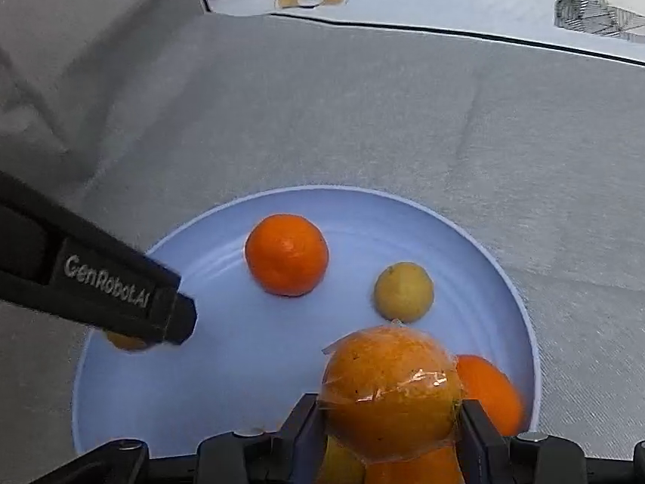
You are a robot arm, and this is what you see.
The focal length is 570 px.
If the robot picked up the plastic-wrapped orange near 390,383, it would carry it to the plate near 252,356 by moving it to the left in the frame.
Pushing the plastic-wrapped orange near 390,383 to the plate near 252,356 moves it, in depth from the camera, farther
